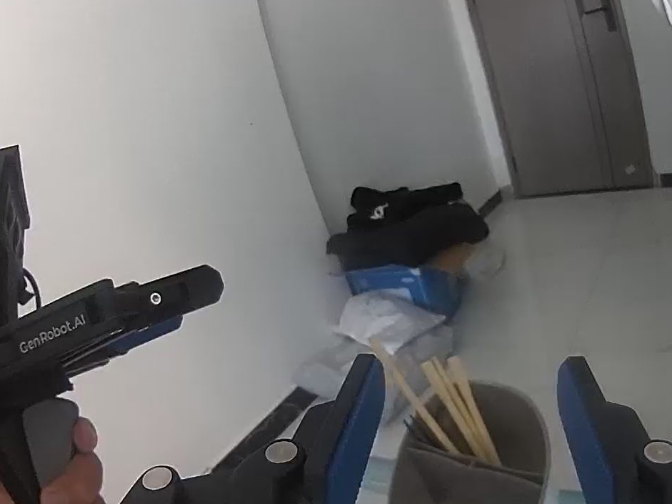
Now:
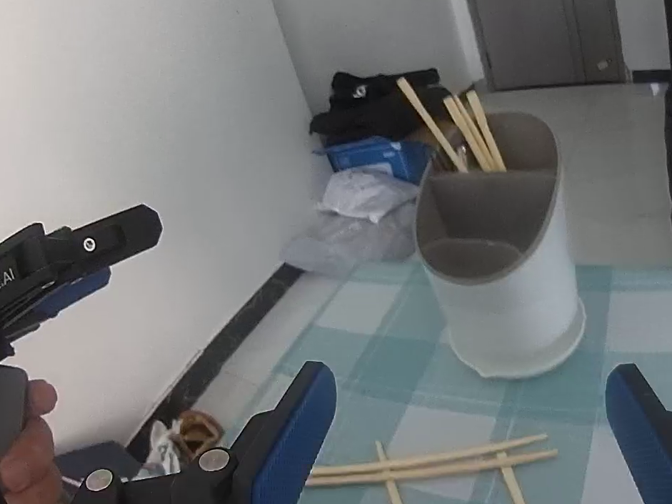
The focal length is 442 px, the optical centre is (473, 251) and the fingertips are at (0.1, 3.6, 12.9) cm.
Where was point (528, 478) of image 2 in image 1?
out of view
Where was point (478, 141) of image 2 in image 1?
[463, 415]
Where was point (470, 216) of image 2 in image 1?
[454, 491]
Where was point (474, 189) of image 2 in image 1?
[456, 470]
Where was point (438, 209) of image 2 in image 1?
[422, 479]
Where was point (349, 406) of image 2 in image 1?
out of view
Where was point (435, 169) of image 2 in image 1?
[417, 438]
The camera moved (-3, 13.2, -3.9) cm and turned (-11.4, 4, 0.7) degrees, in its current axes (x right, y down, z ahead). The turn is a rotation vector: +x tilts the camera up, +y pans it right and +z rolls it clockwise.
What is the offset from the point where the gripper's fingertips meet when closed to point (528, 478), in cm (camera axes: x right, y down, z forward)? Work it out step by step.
Same point in image 1: out of view, so can't triangulate
Depth by eye ≈ 25.8 cm
Right of the camera ≈ 3.5 cm
Down from the camera ≈ 14.7 cm
From the fingertips = (right, down, depth) - fingertips = (3.5, 14.7, 25.8) - (0.1, 3.6, 12.9) = (3.4, 11.1, 12.9) cm
Between the fingers? no
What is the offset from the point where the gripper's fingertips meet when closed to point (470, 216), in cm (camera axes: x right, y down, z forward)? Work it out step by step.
Same point in image 1: (454, 491)
Lens distortion: too large to triangulate
Depth by eye ≈ 32.7 cm
Right of the camera = (x - centre x) × depth / focal length = (470 - 473) × 32.7 / 442 = -0.2 cm
Down from the camera = (y - centre y) × depth / focal length = (216 - 251) × 32.7 / 442 = -2.6 cm
From the fingertips = (right, down, depth) - fingertips = (-0.2, -2.6, 32.7) - (0.1, 3.6, 12.9) = (-0.3, -6.2, 19.8) cm
Between the fingers? no
